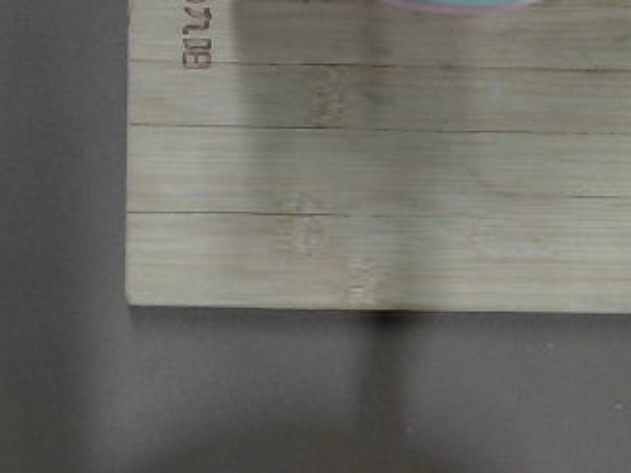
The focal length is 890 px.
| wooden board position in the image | 454,181 |
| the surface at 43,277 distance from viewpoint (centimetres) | 31.8 |
